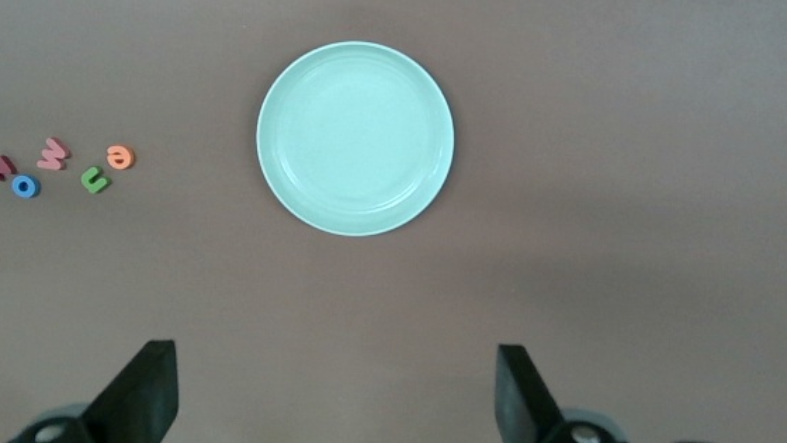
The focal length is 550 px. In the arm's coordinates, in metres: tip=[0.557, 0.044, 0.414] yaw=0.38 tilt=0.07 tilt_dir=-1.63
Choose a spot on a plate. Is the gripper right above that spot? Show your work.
Plate: pixel (356, 134)
Going straight down, the gripper lands at: (374, 145)
Gap right in the picture ≈ -0.019 m
Gap up in the picture ≈ 0.013 m
Picture right, in the arm's axes = (cos(yaw), sin(yaw)) = (cos(0.38), sin(0.38)) = (0.929, 0.371)
Picture up, in the arm's axes = (-sin(yaw), cos(yaw)) = (-0.371, 0.929)
Move = gap right · picture right + gap up · picture up = -0.019 · (0.929, 0.371) + 0.013 · (-0.371, 0.929) = (-0.022, 0.005) m
Target = tip + move = (0.557, 0.044) + (-0.022, 0.005) = (0.535, 0.049) m
Length of the move = √((-0.022)² + 0.005²) = 0.023 m
Lined up (within 0.02 m)? 0.023 ≥ 0.02, so no
